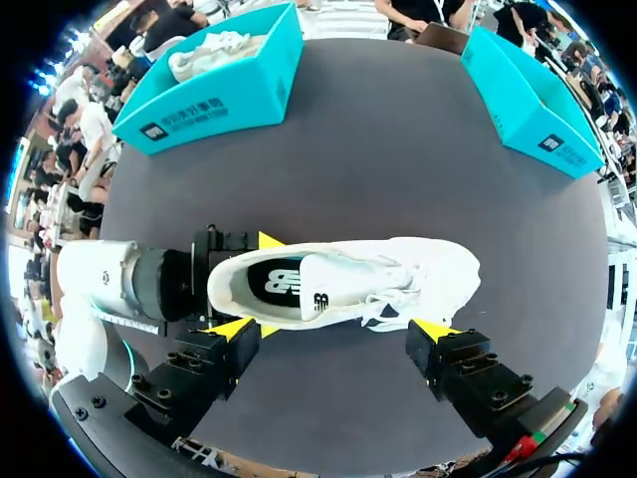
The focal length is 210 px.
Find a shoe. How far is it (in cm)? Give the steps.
Location: (390, 283)
Edges: (341, 242), (345, 320)
Size in pixels = √((345 - 341)² + (320 - 242)²) = 78 px
True size ≈ 6.4 cm
Depth = focal length · true size / size in pixels = 210 · 6.4 / 78 = 17.2 cm
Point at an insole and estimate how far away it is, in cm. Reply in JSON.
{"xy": [275, 278], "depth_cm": 22.5}
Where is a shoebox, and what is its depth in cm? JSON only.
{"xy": [215, 97], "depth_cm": 21.3}
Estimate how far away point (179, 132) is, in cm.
27.4
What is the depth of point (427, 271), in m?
0.181
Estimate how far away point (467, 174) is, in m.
0.268
